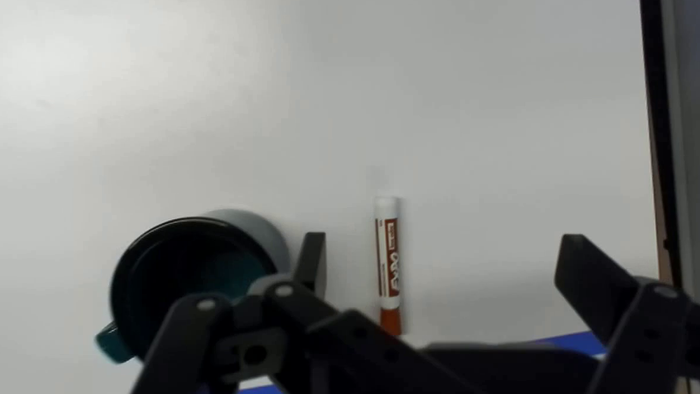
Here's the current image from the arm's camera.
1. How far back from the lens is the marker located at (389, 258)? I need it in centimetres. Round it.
35 centimetres from the camera.
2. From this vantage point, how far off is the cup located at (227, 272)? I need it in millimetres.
Its depth is about 353 millimetres.
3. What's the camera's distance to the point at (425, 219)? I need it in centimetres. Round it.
That's 36 centimetres.
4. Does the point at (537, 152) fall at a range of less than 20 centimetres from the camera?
Nope.
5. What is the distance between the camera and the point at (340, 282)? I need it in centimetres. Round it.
36 centimetres.
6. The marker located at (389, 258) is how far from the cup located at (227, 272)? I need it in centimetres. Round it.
About 13 centimetres.
